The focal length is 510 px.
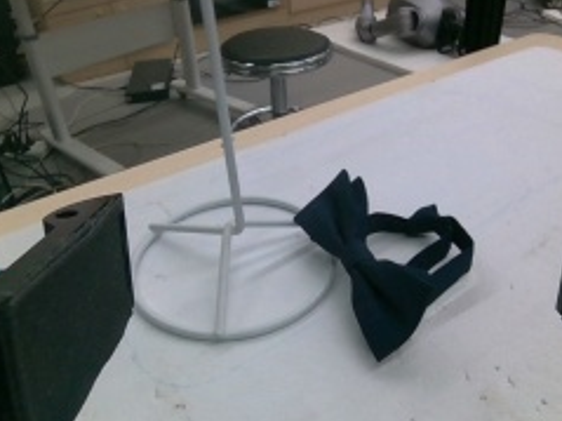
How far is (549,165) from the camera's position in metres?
0.410

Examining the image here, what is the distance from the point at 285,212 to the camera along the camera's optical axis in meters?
0.382

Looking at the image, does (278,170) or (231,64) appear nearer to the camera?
(278,170)

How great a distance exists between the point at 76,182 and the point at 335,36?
1.656 meters

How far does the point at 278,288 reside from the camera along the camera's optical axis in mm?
317

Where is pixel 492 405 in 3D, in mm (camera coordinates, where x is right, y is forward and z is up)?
(101, 242, -93)

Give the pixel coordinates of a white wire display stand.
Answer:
(224, 255)

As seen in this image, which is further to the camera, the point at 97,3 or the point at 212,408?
the point at 97,3

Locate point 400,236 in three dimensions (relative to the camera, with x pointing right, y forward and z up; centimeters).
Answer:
(8.2, 34.9, -1.8)

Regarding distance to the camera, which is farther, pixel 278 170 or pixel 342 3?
pixel 342 3

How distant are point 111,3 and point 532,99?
222.0 cm

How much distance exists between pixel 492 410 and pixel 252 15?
2.795 metres

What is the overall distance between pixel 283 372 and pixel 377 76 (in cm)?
217.3

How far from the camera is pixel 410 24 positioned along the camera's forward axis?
235.5 cm

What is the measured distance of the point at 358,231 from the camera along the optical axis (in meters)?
0.306

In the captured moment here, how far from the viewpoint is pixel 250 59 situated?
1341 mm

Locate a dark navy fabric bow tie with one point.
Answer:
(384, 259)

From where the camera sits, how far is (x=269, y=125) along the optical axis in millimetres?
554

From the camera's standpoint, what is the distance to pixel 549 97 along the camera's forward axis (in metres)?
0.513
